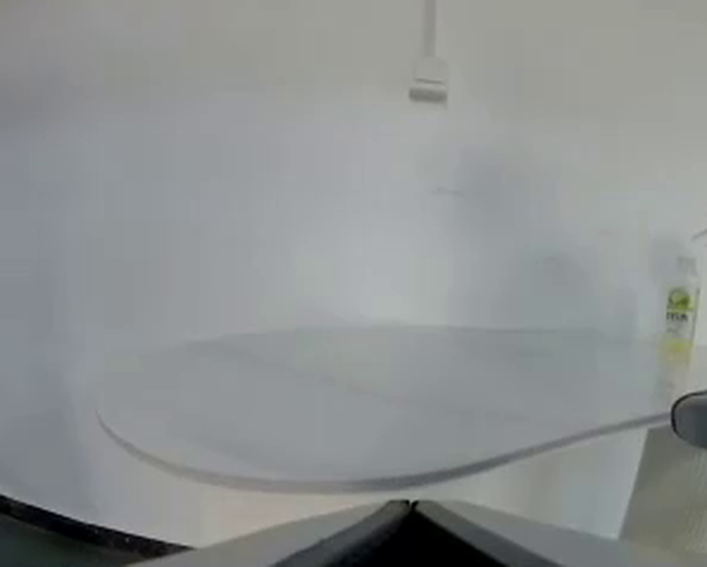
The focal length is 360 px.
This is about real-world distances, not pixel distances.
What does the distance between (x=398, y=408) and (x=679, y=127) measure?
1.152 m

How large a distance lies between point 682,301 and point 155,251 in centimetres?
119.9

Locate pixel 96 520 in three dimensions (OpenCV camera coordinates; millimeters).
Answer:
(-859, 719, 901)

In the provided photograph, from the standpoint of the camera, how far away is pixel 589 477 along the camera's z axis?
0.778 m

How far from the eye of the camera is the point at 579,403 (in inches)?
11.75

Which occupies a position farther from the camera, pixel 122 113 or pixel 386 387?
pixel 122 113

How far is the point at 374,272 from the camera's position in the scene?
32.71 inches

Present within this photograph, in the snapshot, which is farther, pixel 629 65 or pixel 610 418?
pixel 629 65

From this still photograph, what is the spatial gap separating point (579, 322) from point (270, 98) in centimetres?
94.6

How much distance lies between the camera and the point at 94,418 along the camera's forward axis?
35.06 inches

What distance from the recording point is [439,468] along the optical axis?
0.651 feet

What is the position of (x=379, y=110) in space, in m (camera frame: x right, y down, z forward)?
(0.054, -0.411, 0.824)

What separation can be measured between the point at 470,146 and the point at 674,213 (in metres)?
0.619

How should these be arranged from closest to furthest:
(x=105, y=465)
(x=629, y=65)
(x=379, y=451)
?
(x=379, y=451)
(x=629, y=65)
(x=105, y=465)

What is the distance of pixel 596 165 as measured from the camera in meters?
0.783

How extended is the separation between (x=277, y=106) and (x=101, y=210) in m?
0.528

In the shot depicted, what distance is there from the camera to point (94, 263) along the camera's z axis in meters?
0.880

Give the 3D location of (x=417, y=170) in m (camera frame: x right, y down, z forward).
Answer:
(0.145, -0.267, 0.820)

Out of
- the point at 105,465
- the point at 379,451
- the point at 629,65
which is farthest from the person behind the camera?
the point at 105,465

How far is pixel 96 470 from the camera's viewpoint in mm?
895

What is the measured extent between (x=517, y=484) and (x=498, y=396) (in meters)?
0.689

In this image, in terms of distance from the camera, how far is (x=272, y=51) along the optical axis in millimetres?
840

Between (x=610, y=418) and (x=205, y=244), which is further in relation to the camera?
(x=205, y=244)
